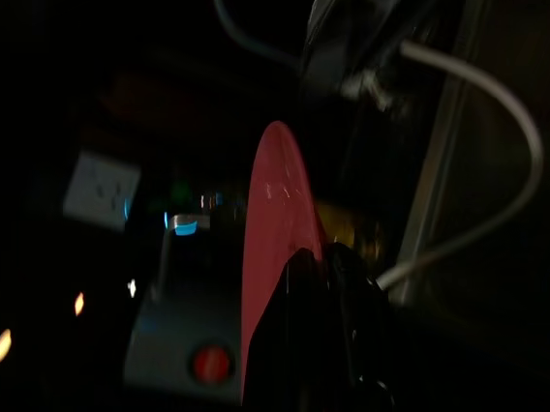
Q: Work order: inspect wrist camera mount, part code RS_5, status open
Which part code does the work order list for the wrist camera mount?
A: RS_5
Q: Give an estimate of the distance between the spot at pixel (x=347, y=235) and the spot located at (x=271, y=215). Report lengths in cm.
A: 31.1
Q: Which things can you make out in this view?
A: I can make out a reddish-pink curved object, a pale curved cord, a grey object with a round red spot, a whitish panel and a few small lights.
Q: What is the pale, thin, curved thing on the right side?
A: A cable or cord
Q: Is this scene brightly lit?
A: No, the scene is very dark.
